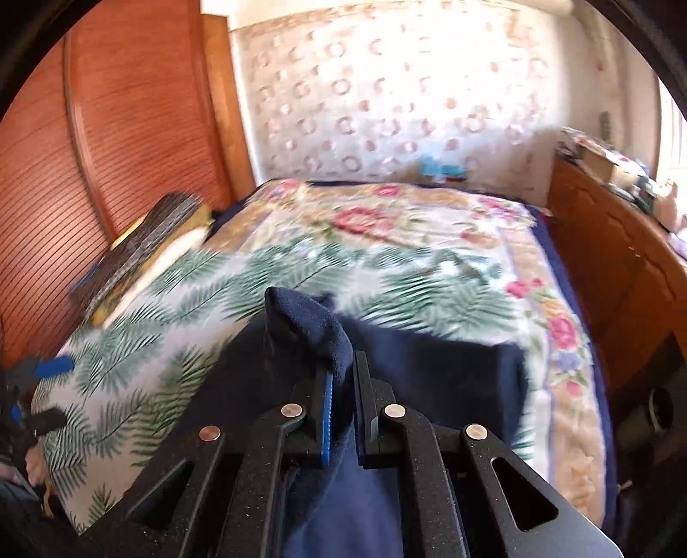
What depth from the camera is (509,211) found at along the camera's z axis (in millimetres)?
1015

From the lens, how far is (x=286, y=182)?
1.371m

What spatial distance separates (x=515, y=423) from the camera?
114mm

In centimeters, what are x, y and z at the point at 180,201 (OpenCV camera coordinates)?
(-29.8, -16.9, 40.7)

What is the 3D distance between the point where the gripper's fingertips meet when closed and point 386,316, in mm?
136

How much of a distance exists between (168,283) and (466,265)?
29.27 inches

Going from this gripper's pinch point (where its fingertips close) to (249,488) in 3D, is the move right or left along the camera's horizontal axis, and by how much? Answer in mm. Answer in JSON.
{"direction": "left", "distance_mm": 21}

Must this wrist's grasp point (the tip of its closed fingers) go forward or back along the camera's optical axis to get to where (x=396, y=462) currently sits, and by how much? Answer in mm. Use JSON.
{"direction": "back", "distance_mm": 66}

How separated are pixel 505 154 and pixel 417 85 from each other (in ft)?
2.570

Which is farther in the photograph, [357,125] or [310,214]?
[357,125]

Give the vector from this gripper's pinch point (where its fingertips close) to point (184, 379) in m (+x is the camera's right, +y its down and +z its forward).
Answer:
(-0.155, 0.048, 0.089)

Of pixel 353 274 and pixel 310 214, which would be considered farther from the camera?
pixel 310 214

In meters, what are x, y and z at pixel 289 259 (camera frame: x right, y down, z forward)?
(-0.069, -0.045, 0.352)

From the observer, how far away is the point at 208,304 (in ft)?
0.988

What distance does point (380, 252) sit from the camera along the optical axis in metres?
0.810

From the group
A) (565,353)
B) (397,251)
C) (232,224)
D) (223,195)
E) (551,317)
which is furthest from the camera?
(223,195)

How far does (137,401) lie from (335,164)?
2.088 metres

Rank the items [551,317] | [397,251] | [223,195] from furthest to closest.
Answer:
[223,195]
[397,251]
[551,317]

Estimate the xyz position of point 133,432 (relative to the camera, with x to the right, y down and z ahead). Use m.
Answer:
(-0.192, 0.129, 0.164)

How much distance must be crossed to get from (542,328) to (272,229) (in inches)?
38.95

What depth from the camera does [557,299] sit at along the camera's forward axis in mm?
593

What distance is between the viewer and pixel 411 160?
68.38 inches

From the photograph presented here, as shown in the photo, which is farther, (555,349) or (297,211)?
(297,211)

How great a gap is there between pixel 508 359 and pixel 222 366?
227 mm

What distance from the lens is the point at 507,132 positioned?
1311 mm

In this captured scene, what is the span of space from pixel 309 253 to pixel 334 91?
1.557 meters

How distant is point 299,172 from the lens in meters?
2.074
